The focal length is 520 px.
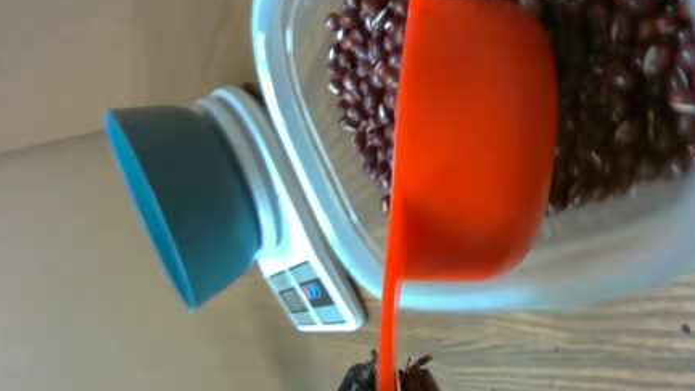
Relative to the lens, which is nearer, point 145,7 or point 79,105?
point 145,7

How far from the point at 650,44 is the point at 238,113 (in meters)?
0.33

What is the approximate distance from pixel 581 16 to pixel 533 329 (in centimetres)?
15.3

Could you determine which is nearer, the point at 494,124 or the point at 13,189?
the point at 494,124

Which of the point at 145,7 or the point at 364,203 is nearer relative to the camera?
the point at 364,203

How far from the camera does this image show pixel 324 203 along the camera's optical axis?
195 mm

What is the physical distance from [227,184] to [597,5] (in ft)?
0.98

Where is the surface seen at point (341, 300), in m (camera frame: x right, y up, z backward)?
(-0.003, -0.077, -0.385)

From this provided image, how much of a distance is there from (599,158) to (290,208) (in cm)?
28.4

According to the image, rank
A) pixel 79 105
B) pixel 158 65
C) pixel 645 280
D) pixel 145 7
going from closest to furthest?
pixel 645 280 → pixel 145 7 → pixel 158 65 → pixel 79 105

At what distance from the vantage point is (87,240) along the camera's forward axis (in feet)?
3.60

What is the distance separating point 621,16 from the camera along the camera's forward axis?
113mm

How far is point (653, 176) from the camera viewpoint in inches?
4.56

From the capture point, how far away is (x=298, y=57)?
0.626ft

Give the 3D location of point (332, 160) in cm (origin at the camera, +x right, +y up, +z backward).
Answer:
(-0.5, 1.3, -19.8)

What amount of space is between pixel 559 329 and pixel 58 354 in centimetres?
108.9

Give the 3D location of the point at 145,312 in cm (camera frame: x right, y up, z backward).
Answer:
(-41.7, -24.6, -113.6)

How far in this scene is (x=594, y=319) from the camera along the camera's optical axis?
195 mm

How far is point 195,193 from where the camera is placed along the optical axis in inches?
14.24

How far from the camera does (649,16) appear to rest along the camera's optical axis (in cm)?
10.8

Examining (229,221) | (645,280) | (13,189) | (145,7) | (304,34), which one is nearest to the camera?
(645,280)

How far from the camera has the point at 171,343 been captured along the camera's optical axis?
1.15 metres

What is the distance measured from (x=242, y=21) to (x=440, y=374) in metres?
0.29
